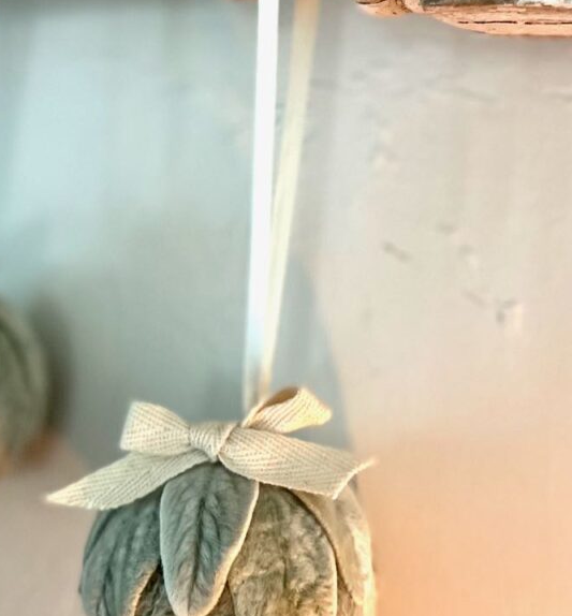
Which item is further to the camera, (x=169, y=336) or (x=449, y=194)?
(x=169, y=336)

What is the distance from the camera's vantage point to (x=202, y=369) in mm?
509

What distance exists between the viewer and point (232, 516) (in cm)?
35

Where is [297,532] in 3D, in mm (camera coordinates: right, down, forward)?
(4, 74, 359)

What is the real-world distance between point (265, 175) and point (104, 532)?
0.45 feet

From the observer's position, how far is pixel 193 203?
1.65 ft

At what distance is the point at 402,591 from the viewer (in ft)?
1.49

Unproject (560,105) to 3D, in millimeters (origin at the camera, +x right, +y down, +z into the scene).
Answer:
(102, -75, 398)

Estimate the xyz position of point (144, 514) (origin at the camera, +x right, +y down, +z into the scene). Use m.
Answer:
(-0.05, 0.07, 0.37)

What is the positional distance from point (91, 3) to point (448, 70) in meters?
0.19

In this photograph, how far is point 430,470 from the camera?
1.46 feet

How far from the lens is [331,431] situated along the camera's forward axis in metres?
0.47

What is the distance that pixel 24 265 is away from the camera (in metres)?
0.56

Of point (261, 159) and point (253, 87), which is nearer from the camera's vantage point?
point (261, 159)

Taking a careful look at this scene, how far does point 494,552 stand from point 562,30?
0.21 metres

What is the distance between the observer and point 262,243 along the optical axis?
39 centimetres

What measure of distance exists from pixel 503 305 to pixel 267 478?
121mm

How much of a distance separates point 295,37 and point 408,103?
0.05m

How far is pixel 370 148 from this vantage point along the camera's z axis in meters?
0.45

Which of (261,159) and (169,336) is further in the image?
(169,336)

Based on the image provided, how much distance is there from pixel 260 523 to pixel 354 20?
21 centimetres
